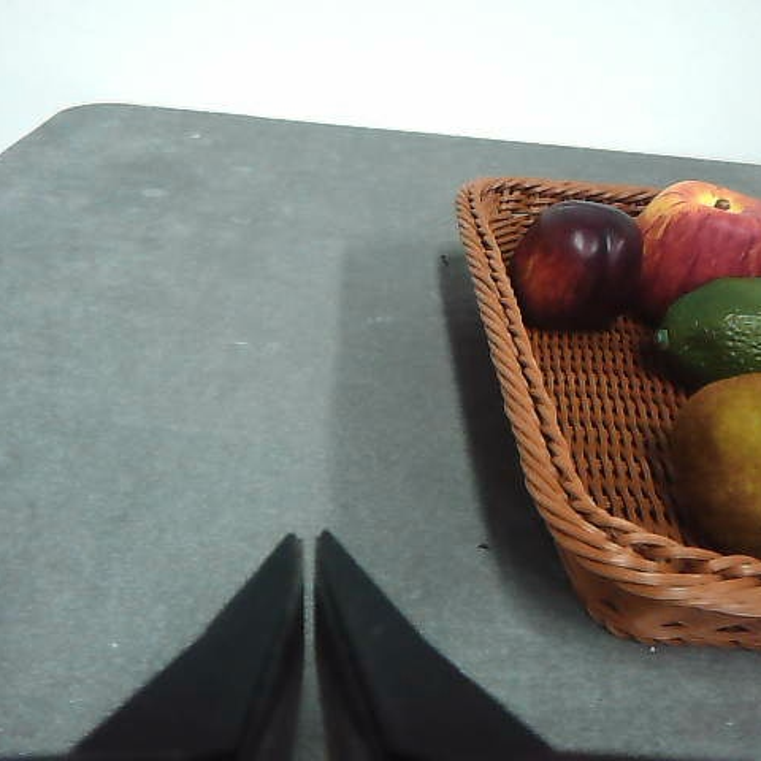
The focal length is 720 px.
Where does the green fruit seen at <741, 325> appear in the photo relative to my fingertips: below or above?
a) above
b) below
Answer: a) above
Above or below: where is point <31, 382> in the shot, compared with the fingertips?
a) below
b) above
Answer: b) above
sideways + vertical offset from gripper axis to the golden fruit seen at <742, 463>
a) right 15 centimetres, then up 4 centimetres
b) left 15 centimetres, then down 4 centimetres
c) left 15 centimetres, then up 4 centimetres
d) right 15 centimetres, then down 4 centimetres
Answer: d) right 15 centimetres, then down 4 centimetres
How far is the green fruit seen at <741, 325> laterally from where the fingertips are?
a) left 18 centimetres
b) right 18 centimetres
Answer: b) right 18 centimetres
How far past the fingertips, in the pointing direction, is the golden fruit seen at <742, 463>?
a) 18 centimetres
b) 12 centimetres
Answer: b) 12 centimetres
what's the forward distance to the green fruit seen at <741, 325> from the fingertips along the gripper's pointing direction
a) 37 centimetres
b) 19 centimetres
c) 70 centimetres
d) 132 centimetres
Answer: b) 19 centimetres
